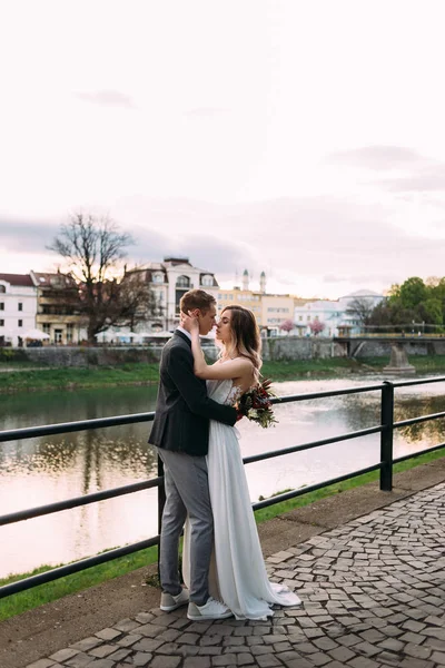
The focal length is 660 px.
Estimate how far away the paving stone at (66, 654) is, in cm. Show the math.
Edges: (53, 663), (78, 649)
True size: about 13.3 cm
Apparent size = sqrt((78 - 53)^2 + (663 - 649)^2) = 29 px
Depth = focal length * true size / apparent size = 660 * 13.3 / 29 = 302.7 cm
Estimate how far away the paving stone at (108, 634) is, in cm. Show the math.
Edges: (94, 635), (121, 632)
True size: about 13.3 cm
Apparent size = sqrt((121 - 94)^2 + (635 - 632)^2) = 27 px
Depth = focal length * true size / apparent size = 660 * 13.3 / 27 = 325.1 cm
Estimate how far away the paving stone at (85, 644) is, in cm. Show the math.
Edges: (76, 649), (101, 638)
True size: about 12.9 cm
Apparent size = sqrt((101 - 76)^2 + (649 - 638)^2) = 27 px
Depth = focal length * true size / apparent size = 660 * 12.9 / 27 = 315.3 cm
